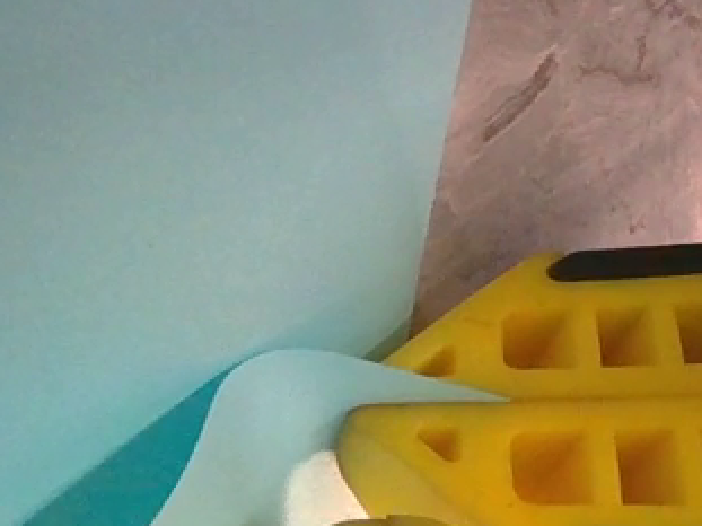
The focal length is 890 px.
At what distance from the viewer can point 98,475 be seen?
0.310ft

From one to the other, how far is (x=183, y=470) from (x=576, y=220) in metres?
0.11

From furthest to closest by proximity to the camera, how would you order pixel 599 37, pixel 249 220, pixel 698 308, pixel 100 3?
pixel 599 37 → pixel 698 308 → pixel 249 220 → pixel 100 3

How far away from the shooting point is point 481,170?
5.64 inches

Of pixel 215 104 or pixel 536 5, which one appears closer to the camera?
pixel 215 104

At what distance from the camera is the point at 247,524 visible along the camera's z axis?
0.11 m

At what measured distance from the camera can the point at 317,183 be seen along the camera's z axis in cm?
10.8

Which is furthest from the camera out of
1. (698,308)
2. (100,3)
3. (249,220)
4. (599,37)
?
(599,37)

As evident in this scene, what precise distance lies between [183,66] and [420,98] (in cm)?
4.5

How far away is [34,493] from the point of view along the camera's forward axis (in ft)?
0.29

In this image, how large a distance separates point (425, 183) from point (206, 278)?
1.70 inches

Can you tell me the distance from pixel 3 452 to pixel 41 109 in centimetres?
3.3

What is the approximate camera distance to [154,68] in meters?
0.08

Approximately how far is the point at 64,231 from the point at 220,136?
0.065 ft

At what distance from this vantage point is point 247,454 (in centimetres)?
11.0

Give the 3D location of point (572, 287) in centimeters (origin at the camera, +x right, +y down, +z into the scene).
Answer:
(3.2, 0.4, 12.9)

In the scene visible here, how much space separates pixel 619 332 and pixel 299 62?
63 mm

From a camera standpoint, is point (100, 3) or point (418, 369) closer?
point (100, 3)

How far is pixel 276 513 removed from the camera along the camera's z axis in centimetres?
11.8

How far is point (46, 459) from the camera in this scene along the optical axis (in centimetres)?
8.8

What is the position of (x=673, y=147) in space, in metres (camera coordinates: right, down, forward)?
(0.083, -0.030, 0.226)

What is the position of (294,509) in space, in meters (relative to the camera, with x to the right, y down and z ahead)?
(-0.008, 0.033, 0.121)
